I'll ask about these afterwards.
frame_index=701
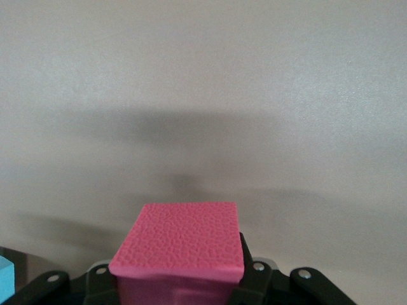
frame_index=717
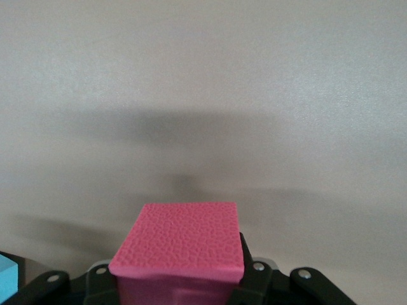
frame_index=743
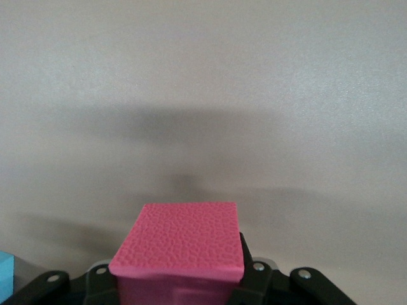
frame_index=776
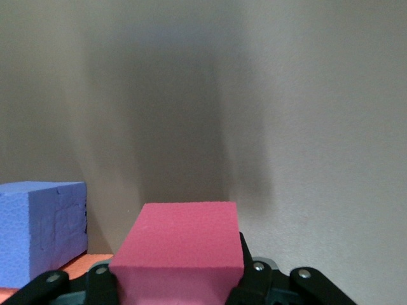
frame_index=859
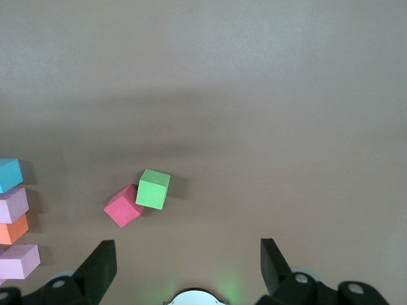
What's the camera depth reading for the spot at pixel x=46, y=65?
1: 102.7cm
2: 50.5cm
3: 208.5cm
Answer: 2
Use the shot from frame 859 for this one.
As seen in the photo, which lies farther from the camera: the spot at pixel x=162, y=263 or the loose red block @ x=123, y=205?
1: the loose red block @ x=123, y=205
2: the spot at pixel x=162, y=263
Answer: 2
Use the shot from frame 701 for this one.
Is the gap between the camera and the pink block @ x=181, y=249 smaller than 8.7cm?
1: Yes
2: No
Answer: 2
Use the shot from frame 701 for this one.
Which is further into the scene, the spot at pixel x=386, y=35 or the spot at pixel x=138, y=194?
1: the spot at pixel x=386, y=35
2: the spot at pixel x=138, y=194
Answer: 2
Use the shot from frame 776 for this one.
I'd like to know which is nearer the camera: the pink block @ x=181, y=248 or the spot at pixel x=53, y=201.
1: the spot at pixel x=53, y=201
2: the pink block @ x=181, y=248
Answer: 2
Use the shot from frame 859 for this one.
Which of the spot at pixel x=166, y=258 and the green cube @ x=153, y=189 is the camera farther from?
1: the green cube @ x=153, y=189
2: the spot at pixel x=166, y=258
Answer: 2
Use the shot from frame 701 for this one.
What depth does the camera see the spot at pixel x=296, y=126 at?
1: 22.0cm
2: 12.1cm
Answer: 1
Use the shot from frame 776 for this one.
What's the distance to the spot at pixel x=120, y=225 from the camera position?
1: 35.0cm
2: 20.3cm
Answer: 2
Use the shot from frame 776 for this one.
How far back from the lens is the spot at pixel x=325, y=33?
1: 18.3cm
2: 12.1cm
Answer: 1
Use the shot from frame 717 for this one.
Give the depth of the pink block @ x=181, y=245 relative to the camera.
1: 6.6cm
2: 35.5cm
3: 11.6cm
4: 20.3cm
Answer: 3
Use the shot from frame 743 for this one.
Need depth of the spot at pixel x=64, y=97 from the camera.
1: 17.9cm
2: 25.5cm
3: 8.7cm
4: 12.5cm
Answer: 2
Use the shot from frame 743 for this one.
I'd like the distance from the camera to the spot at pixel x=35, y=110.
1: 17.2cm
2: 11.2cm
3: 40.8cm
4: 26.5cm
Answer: 4
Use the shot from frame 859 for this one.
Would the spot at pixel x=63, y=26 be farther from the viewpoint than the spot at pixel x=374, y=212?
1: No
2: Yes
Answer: 1
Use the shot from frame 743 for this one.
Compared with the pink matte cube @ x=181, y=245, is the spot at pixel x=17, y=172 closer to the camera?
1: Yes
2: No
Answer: 2
